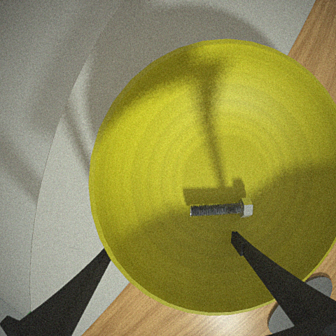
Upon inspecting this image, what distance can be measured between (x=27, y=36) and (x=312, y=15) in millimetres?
1349

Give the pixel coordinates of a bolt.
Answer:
(227, 208)

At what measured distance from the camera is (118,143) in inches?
4.07

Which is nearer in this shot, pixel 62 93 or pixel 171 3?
pixel 171 3

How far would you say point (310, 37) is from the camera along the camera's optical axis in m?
0.127

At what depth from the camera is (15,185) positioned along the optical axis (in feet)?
2.675

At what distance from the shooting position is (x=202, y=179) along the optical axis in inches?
5.25

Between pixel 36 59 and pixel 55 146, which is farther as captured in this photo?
pixel 36 59

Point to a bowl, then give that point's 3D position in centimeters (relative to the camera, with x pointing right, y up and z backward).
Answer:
(214, 155), at (3.2, 0.9, -13.2)

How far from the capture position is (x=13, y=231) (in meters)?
0.834

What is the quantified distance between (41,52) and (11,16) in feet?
2.030

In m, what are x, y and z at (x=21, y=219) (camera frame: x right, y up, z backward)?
(-0.810, -0.287, -0.828)

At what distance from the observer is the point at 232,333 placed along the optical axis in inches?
5.81

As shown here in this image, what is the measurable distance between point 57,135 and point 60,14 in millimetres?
1190

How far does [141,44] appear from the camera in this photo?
0.432ft

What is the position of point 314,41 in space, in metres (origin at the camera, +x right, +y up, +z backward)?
(0.148, 0.129, -0.127)

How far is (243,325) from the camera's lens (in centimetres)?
14.7

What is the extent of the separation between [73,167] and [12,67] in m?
1.216
